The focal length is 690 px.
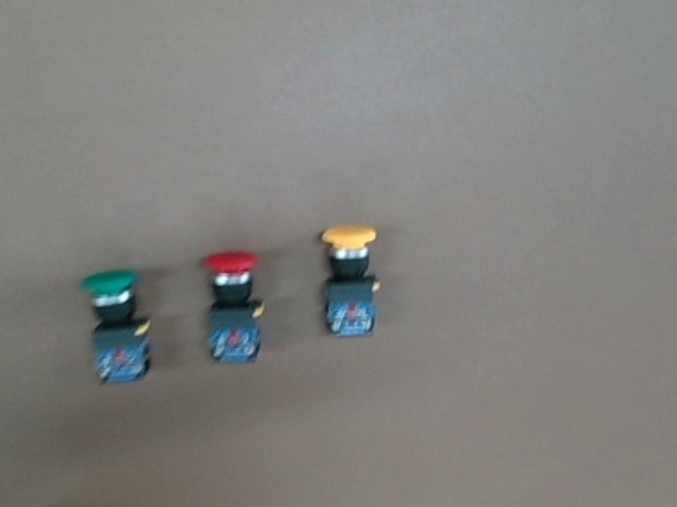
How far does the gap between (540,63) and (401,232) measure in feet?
0.54

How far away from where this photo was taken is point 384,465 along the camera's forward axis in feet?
1.84

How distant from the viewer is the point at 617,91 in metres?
0.53

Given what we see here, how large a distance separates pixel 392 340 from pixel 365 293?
56mm

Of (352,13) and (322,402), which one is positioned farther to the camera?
(322,402)

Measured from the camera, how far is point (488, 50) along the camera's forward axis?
1.707ft

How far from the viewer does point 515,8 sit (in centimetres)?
51.7

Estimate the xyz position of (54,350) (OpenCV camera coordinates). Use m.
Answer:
(-0.217, 0.075, 0.528)

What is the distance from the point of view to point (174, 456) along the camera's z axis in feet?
1.80

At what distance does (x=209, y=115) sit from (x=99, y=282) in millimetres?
146

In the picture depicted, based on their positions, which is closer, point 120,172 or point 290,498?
point 120,172

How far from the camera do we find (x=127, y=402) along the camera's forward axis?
0.54 meters

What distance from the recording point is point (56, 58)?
499 millimetres

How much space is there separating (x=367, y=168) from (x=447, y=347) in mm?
156

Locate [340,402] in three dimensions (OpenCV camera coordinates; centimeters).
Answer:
(0.1, 12.1, 55.2)

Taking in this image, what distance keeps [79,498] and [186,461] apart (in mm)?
92

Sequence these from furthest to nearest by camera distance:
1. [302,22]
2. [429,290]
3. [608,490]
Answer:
[608,490] > [429,290] > [302,22]

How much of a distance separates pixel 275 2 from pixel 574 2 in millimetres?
219

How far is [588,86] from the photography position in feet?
1.74

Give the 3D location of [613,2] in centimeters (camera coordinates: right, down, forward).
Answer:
(20.4, -18.5, 52.2)

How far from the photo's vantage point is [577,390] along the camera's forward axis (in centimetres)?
56.5

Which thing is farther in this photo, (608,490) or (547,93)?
(608,490)

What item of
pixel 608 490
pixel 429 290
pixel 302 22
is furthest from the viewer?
pixel 608 490
